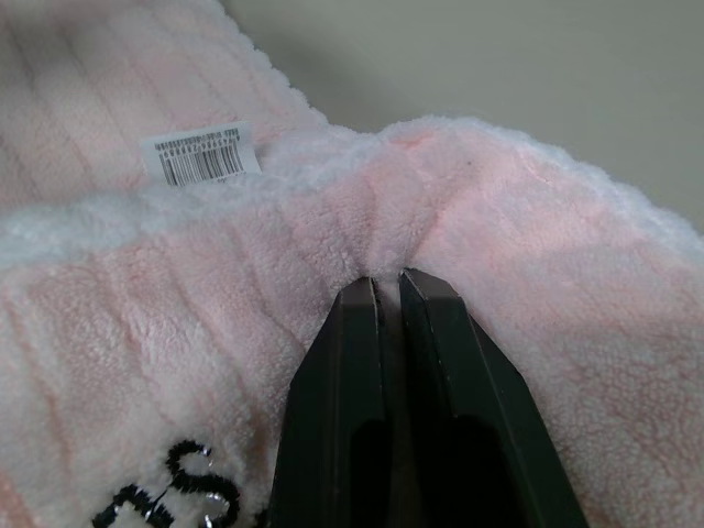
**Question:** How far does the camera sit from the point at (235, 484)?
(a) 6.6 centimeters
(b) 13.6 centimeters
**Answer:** a

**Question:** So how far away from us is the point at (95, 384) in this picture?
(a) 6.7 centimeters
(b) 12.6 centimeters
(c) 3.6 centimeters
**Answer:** a

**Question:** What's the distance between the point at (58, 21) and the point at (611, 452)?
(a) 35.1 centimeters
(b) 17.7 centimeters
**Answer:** b

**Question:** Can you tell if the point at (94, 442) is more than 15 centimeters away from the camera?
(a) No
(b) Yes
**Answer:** a

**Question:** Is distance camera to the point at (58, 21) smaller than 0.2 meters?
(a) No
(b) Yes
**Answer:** b

